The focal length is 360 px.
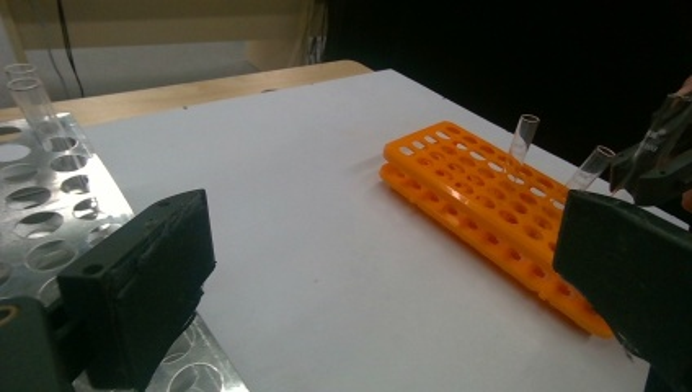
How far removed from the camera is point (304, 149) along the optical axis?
0.41 metres

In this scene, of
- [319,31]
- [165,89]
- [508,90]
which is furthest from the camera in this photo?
[319,31]

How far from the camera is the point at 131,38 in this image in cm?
136.9

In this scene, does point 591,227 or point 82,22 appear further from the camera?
point 82,22

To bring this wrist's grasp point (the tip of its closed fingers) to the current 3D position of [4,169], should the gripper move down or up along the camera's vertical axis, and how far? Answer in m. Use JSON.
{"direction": "up", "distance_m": 0.023}

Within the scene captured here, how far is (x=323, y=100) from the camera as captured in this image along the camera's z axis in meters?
0.51

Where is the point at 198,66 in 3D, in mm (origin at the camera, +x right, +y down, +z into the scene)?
(-889, -783, 2126)

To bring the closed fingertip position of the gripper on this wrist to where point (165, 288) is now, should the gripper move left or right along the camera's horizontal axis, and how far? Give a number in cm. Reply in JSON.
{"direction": "left", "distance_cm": 4.6}

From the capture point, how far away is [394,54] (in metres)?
1.45

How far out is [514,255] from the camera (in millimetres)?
303

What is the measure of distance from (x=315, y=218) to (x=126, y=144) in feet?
0.67

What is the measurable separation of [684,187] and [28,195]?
0.37 metres

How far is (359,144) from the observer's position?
438 mm

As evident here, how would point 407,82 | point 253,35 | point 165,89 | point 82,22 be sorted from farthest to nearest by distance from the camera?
point 253,35
point 82,22
point 407,82
point 165,89

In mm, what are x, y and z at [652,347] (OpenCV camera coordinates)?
(60, 30, 69)

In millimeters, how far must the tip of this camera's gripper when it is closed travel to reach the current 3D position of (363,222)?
219

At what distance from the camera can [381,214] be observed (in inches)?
13.56

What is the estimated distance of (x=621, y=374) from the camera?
0.849 feet

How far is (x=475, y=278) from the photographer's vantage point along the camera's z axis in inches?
12.00

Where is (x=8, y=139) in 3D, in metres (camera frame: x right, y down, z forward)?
(-0.206, -0.035, 0.216)

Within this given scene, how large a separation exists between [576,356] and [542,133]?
96.7 centimetres

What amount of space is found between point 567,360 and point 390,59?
1.39m

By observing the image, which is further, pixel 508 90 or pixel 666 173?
pixel 508 90

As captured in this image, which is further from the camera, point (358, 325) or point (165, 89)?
point (165, 89)

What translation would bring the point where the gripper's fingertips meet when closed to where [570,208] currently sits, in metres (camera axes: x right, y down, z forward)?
(0.046, -0.004, -0.026)

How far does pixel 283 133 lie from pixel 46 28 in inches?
51.42

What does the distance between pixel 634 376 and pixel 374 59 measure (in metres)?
1.45
